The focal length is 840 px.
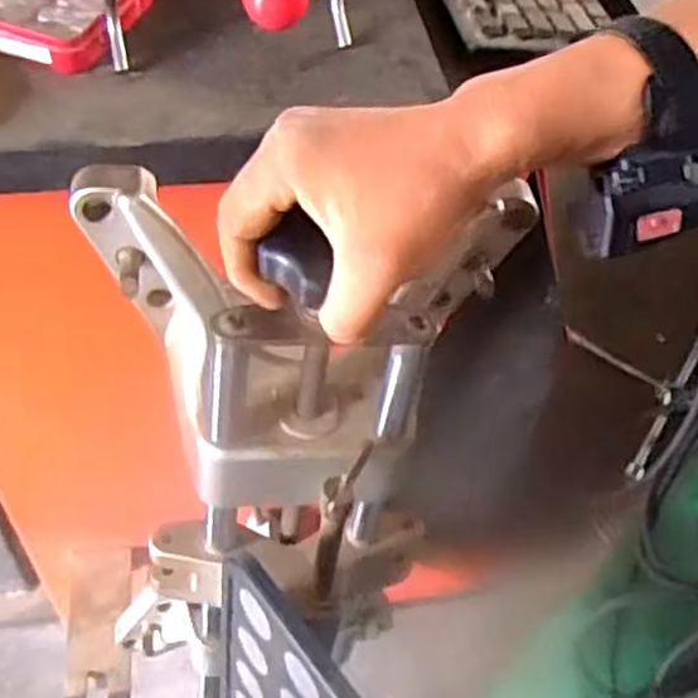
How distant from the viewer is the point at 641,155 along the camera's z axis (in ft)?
1.226

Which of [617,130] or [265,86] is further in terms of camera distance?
[265,86]

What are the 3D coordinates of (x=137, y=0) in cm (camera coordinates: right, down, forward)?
(-14.2, -23.4, 54.5)

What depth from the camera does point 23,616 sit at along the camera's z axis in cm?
125.4

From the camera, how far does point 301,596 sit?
19.85 inches

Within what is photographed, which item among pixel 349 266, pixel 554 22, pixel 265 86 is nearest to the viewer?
pixel 349 266

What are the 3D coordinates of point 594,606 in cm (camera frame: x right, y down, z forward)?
(17.5, 18.4, 61.8)

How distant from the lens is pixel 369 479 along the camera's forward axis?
0.470 meters

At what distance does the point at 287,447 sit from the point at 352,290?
140 millimetres

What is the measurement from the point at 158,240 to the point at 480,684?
3.456 ft

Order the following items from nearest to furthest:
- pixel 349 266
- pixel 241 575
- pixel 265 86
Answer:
pixel 349 266 → pixel 241 575 → pixel 265 86

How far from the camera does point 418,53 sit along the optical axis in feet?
1.851

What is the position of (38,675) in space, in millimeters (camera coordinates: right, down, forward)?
(-441, 462, 1208)

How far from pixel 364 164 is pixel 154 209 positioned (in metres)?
0.129

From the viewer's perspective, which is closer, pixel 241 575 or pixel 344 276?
pixel 344 276

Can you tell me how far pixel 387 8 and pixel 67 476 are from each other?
47.7 centimetres

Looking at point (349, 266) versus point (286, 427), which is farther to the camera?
point (286, 427)

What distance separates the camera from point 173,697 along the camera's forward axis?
1.169 meters

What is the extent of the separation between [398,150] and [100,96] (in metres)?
0.255

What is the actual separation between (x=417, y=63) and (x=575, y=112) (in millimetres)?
237

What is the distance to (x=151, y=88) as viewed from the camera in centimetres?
51.1

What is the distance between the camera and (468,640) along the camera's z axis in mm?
1287

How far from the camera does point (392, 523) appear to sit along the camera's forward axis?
21.36 inches
